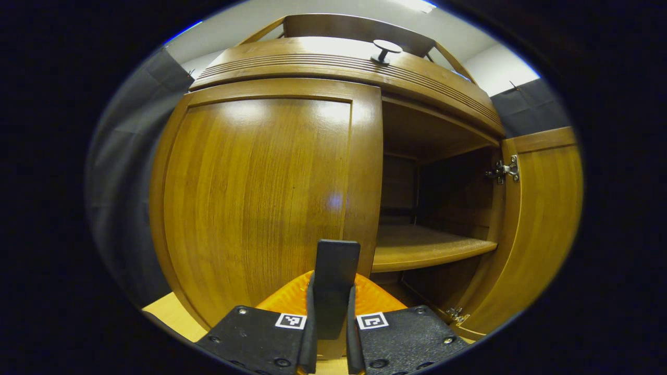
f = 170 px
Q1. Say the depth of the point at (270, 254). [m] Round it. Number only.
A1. 0.13

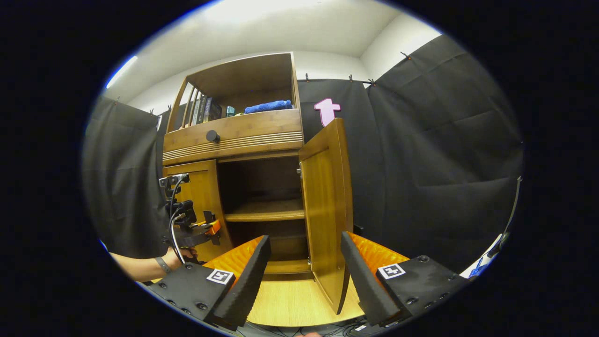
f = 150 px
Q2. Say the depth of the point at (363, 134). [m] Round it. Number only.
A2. 1.02

